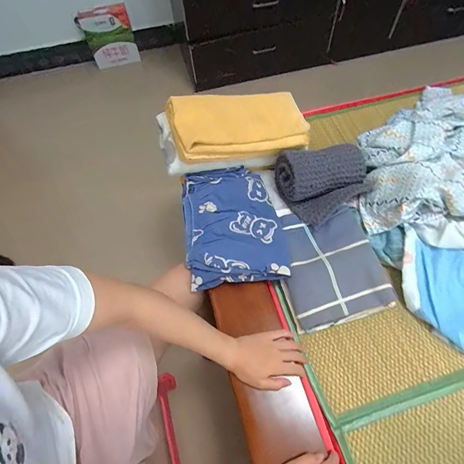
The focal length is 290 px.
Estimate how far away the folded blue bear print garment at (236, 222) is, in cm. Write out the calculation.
Edges: (236, 168), (236, 283)
Real size ≈ 25.2 cm
Apparent size = 283 - 168 = 115 px
Depth = focal length * real size / apparent size = 290 * 25.2 / 115 = 63.5 cm
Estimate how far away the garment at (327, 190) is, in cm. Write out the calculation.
Edges: (275, 185), (368, 185)
Real size ≈ 21.5 cm
Apparent size = 368 - 275 = 93 px
Depth = focal length * real size / apparent size = 290 * 21.5 / 93 = 67.0 cm
